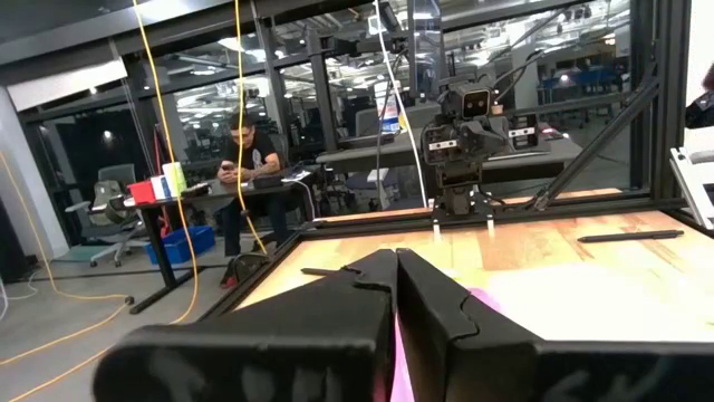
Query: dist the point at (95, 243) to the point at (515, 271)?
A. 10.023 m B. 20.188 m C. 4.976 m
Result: C
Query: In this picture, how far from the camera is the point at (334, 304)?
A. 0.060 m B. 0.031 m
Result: A
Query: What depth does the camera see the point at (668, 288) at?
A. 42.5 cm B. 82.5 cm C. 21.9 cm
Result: A
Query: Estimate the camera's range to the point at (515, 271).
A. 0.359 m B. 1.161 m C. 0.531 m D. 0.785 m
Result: C
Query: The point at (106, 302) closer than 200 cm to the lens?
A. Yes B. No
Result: B
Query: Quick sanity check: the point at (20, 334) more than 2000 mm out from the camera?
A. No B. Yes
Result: B
